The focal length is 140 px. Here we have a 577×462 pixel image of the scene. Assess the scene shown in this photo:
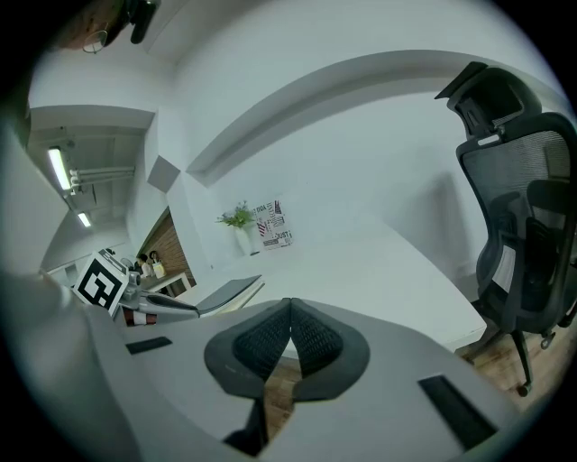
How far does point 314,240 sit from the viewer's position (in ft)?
2.358

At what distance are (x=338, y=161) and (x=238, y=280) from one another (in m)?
0.662

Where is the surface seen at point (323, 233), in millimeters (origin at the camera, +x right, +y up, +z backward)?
(174, -13, -690)

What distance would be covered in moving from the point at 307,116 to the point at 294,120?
0.075 metres

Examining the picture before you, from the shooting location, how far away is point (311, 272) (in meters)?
0.346

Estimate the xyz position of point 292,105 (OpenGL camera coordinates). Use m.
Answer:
(0.016, 0.674, -0.577)

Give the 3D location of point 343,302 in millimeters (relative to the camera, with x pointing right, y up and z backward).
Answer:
(89, -120, -203)

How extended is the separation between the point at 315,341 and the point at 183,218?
1189mm

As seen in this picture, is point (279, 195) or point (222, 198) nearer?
point (279, 195)

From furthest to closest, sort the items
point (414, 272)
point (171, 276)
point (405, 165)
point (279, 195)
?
point (171, 276) → point (279, 195) → point (405, 165) → point (414, 272)

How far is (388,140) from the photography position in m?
0.468

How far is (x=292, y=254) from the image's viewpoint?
22.27 inches

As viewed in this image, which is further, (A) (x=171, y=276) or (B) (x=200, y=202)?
(A) (x=171, y=276)

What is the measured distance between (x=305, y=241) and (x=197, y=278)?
1005 millimetres

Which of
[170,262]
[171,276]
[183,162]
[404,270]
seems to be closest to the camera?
[404,270]

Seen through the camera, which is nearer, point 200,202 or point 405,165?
point 405,165

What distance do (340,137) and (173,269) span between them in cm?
271.6

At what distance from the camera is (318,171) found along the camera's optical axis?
0.630m

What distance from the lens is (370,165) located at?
53.1 cm

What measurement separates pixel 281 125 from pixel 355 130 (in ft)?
1.272

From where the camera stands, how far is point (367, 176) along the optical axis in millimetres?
548

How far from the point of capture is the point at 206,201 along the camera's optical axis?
944 millimetres

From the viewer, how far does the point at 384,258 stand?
0.921 feet
